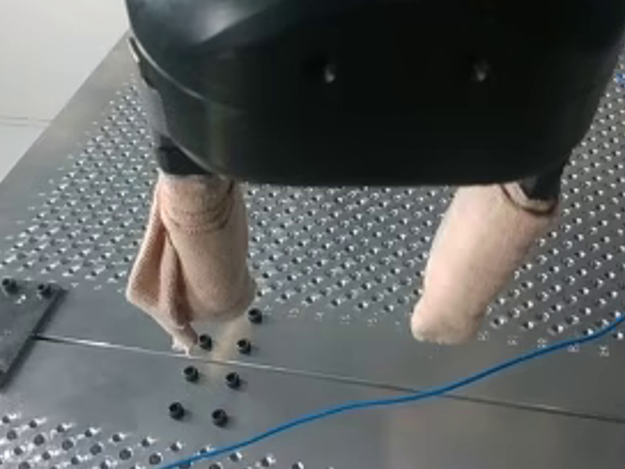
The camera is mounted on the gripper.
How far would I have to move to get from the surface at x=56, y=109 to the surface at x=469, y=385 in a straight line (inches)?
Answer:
68.4in
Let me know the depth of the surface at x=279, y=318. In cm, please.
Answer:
52.2cm
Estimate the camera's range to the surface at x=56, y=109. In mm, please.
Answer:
1936mm
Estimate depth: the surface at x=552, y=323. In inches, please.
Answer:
19.9in
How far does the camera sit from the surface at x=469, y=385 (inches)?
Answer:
18.5in
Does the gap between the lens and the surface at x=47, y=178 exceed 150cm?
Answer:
no
